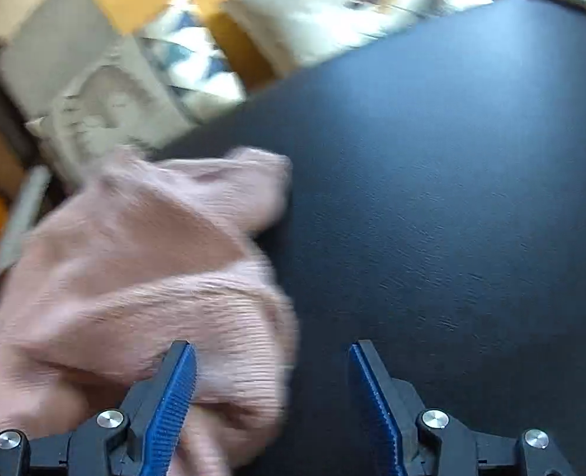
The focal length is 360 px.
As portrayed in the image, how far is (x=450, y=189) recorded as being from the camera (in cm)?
18.2

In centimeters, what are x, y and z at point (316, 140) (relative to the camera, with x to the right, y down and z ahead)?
(1.7, -7.1, 25.8)

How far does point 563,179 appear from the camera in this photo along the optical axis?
0.497 ft

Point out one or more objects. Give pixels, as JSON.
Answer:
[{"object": "sweater", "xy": [134, 286]}]

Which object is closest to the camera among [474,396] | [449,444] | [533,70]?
[449,444]

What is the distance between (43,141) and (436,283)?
93.8 cm

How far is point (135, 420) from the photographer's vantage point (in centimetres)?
7.2

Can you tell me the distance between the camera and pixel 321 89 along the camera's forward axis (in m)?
0.299

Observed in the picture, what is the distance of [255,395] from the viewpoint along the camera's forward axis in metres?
0.122

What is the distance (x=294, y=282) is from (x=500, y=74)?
0.696 ft

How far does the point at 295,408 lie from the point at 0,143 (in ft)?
4.847

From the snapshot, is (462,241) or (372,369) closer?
(372,369)

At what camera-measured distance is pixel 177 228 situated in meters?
0.175

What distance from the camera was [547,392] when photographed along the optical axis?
0.347 ft

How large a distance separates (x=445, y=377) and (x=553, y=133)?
0.513 feet

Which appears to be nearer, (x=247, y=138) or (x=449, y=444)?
(x=449, y=444)

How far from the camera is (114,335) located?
0.135 m

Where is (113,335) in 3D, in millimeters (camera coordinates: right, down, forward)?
(-75, 40, 135)
